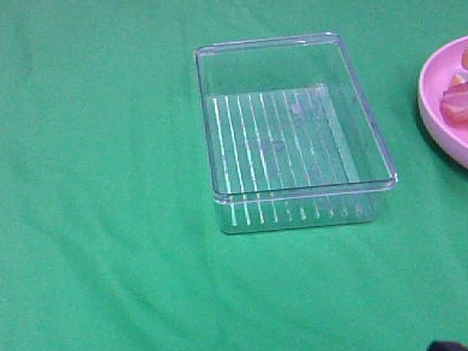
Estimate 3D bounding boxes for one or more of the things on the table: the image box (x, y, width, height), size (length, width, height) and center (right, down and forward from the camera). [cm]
1. clear plastic container: [196, 32, 201, 201]; [18.8, 13.2, 4.6]; [4.2, -3.9, 51.4] cm

